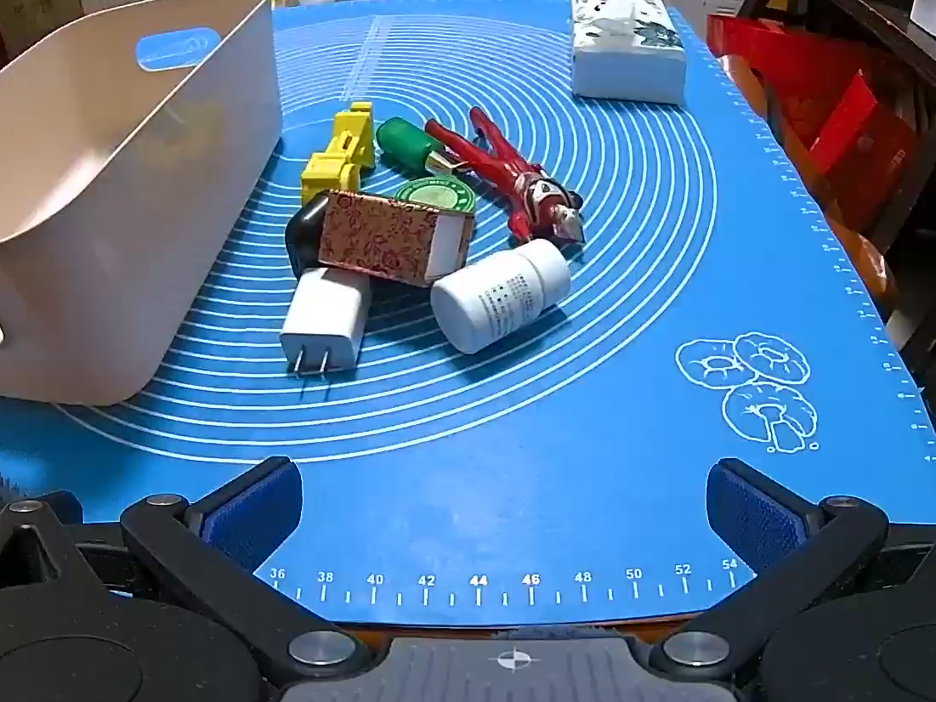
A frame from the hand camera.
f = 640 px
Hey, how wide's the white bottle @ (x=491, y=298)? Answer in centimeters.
approximately 3.5 centimeters
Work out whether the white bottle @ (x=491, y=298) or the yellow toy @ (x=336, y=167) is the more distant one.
the yellow toy
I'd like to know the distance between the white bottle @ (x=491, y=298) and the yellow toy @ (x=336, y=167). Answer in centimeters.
approximately 12.8 centimeters
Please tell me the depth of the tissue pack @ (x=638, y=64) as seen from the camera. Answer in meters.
approximately 0.454 meters
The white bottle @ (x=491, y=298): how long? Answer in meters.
approximately 0.065 meters
